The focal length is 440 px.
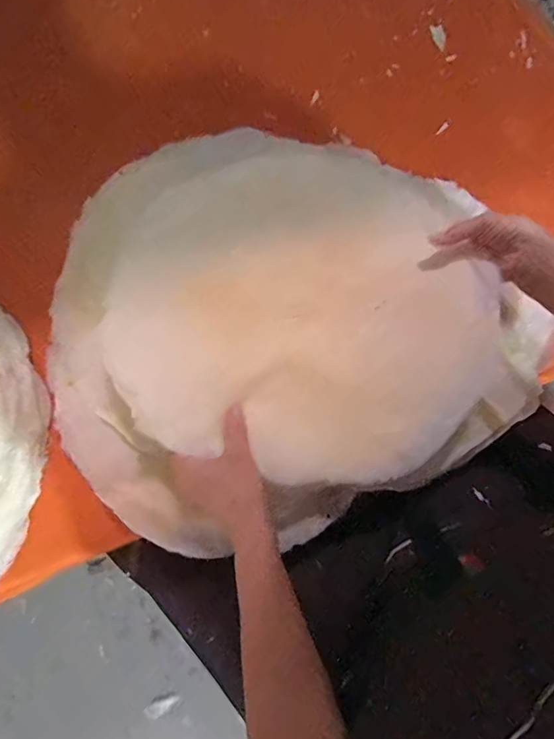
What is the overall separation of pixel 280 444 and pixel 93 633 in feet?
2.582

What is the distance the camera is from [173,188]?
0.515 m

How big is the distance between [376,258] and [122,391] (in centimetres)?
29.1

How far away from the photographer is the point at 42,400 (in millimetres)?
440

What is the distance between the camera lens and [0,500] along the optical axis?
0.392 m

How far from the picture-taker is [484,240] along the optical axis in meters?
0.431

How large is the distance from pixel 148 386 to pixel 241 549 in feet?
0.557

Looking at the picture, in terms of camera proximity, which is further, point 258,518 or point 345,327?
point 345,327

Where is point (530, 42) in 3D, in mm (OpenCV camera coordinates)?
(351, -452, 597)

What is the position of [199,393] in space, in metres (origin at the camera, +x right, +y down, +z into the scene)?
(-0.073, 0.023, 0.418)

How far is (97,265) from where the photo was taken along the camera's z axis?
473mm

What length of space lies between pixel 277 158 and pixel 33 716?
1.100 metres

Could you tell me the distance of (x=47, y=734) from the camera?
0.866 meters

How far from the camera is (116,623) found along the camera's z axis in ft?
2.992

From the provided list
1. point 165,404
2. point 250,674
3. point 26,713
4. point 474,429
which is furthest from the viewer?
point 26,713

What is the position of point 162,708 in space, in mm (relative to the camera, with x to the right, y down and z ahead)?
(-223, 665, 861)

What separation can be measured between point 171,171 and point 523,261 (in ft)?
1.309

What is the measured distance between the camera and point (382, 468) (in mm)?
401

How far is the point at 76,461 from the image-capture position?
0.428 meters

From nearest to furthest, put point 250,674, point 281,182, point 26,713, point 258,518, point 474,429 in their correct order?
point 250,674 < point 258,518 < point 474,429 < point 281,182 < point 26,713

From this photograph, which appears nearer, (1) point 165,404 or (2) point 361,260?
(1) point 165,404

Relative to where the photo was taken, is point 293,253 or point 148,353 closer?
point 148,353

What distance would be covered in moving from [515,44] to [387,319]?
0.476 metres
